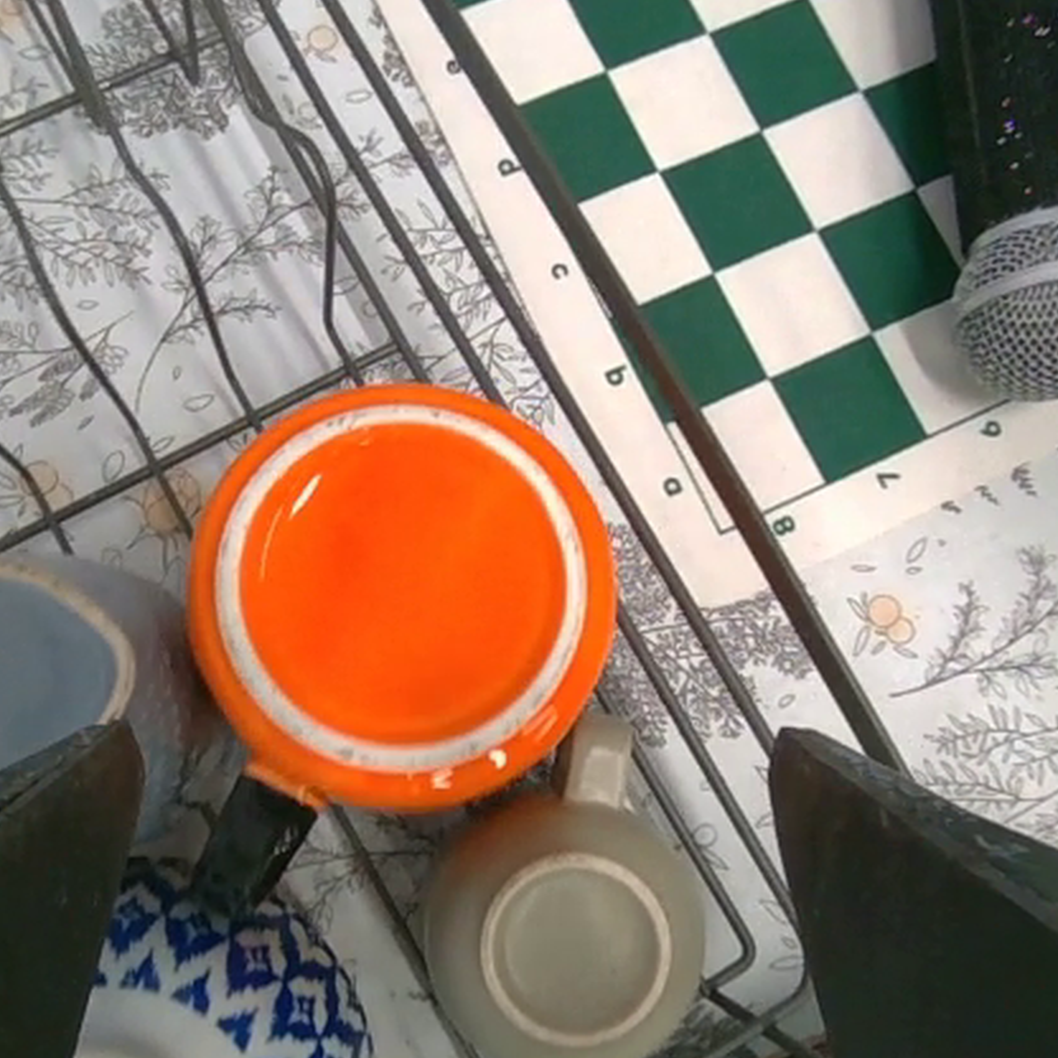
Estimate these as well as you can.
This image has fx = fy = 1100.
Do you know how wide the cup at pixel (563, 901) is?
That'd be about 2.4 in.
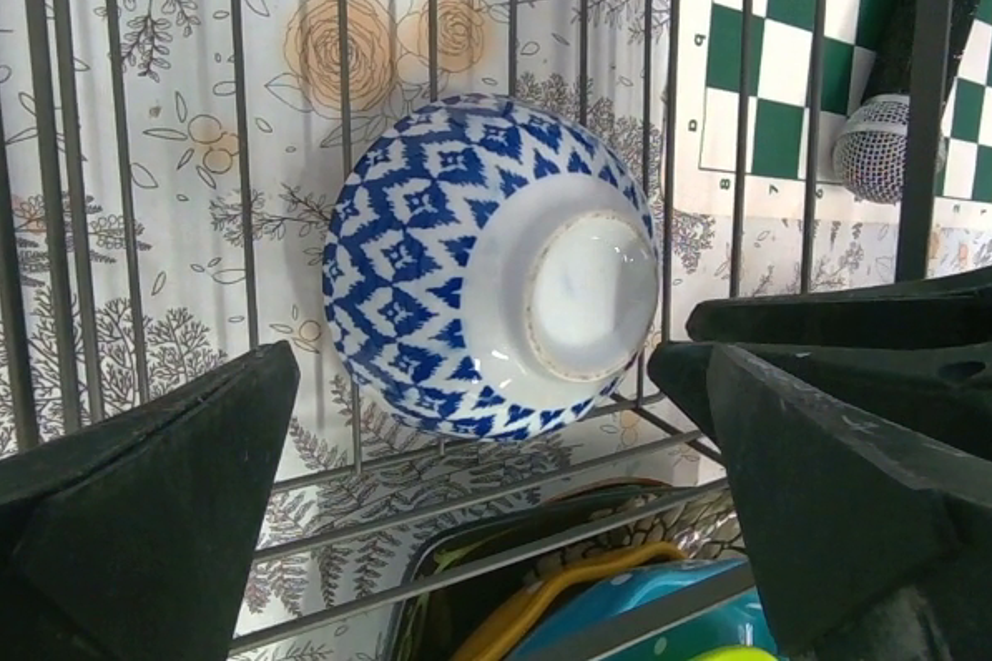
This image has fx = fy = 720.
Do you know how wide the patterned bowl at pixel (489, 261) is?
That'd be about 3.9 in.
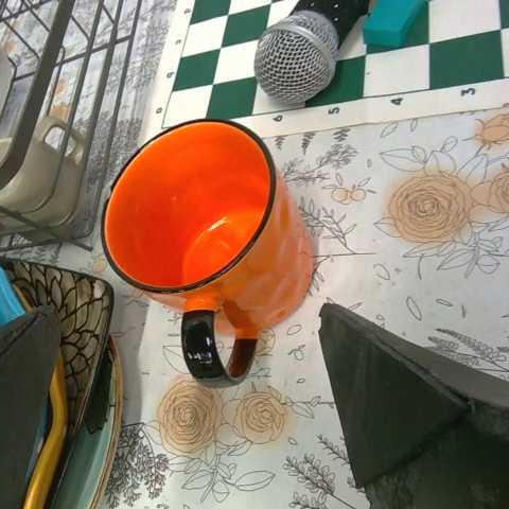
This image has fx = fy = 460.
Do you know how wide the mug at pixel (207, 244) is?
That'd be about 2.8 in.
